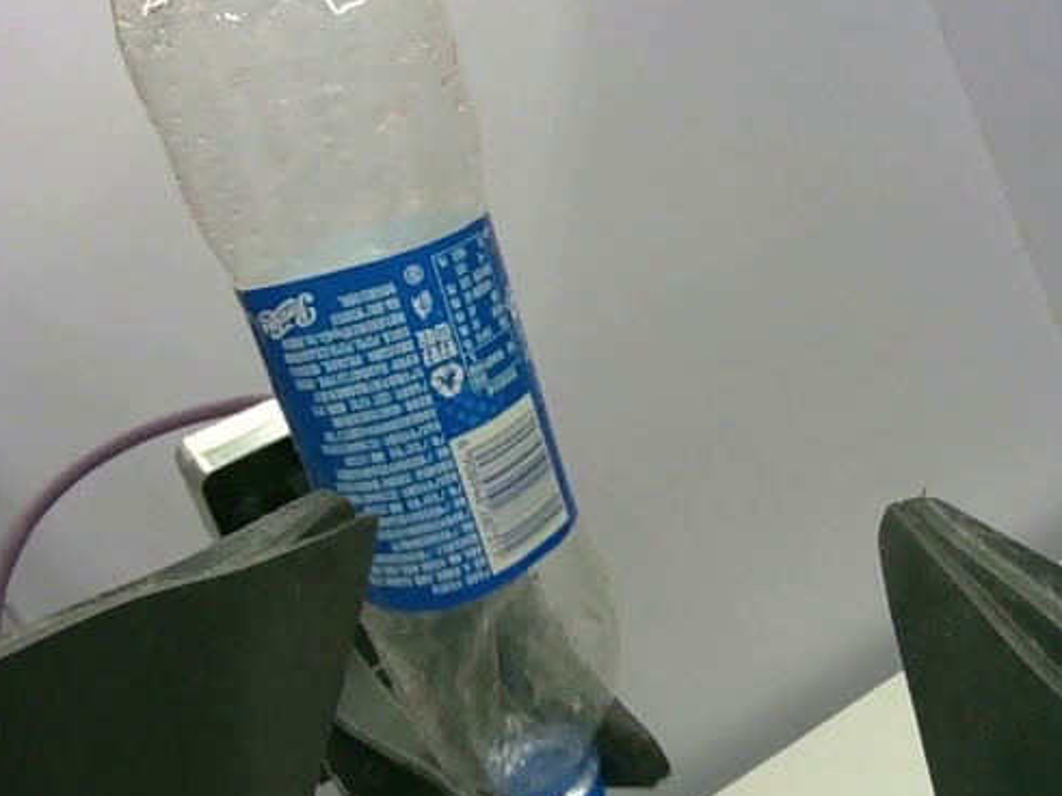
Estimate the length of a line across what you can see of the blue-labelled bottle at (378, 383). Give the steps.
Physical span ≈ 5.3 cm
Opposite edges: (288, 422), (521, 322)
Span in the image = sqrt((521 - 288)^2 + (422 - 322)^2) = 254 px
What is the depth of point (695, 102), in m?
0.902
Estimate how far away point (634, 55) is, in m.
0.878
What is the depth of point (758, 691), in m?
0.978
